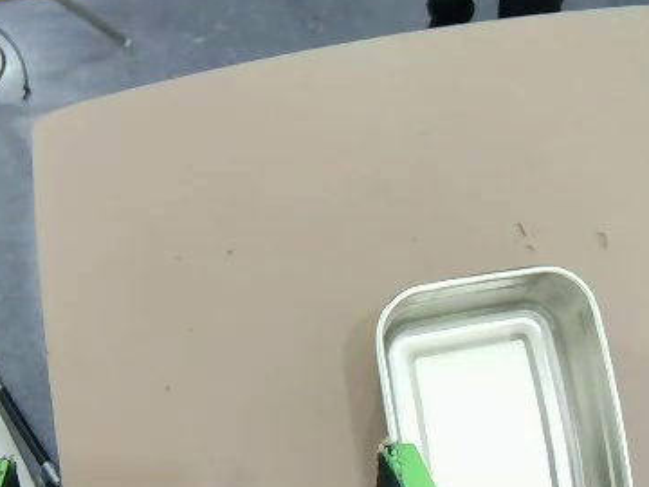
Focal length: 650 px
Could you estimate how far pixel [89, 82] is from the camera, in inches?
59.4 in
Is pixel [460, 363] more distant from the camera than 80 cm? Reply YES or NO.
NO
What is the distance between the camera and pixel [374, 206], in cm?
42.3 cm
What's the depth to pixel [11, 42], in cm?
156.8 cm
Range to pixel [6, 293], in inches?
51.6 in
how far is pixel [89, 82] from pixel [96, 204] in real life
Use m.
1.223 m
